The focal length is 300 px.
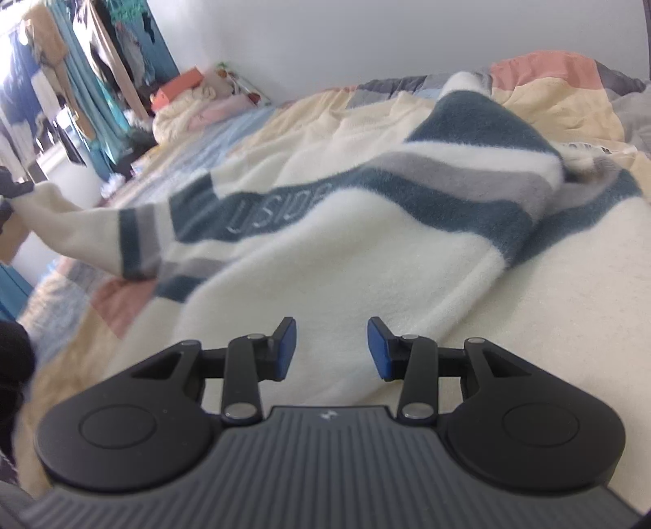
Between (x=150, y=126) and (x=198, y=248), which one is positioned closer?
(x=198, y=248)

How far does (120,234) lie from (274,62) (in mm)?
1654

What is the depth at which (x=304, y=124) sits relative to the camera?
56.7 centimetres

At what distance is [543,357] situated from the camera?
4.80 inches

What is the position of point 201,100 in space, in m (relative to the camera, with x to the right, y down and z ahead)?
(-0.819, -0.940, 1.620)

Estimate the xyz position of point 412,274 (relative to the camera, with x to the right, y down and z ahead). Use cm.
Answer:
(5.2, 1.6, 18.4)

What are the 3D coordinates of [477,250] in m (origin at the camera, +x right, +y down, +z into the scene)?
(0.091, 0.001, 0.172)

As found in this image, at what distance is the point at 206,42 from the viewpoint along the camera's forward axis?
1.599 metres

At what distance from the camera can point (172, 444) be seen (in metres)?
0.041

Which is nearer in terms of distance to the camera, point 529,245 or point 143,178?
point 529,245

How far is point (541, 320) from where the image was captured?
0.136 m

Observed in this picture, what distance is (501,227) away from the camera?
170 mm

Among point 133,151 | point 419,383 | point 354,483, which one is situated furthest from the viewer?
point 133,151

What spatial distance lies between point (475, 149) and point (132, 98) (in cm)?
177.2

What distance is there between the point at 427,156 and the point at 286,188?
18.0 cm

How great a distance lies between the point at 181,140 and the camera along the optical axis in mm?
919

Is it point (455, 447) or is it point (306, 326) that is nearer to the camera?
point (455, 447)

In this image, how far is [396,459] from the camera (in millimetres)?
42

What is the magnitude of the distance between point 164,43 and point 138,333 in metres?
2.439

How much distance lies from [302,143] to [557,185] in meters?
0.382

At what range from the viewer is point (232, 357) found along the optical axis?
7.9 cm

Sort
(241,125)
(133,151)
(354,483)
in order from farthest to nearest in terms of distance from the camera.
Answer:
(133,151) > (241,125) > (354,483)

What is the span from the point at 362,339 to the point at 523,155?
0.188m
